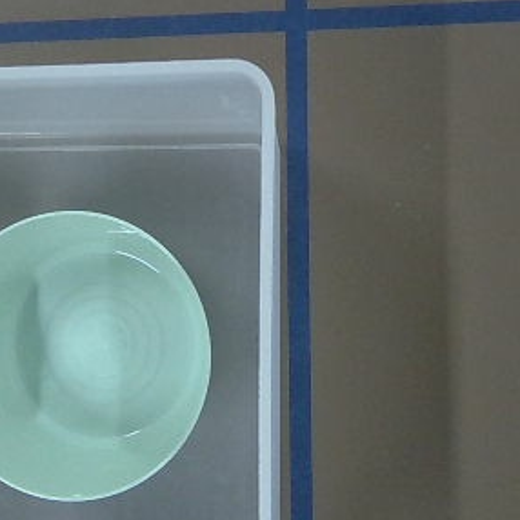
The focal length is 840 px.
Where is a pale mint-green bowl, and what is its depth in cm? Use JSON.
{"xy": [70, 331], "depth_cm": 40.3}
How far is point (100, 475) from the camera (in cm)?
36.9
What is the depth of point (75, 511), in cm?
40.0
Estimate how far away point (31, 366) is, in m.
0.404
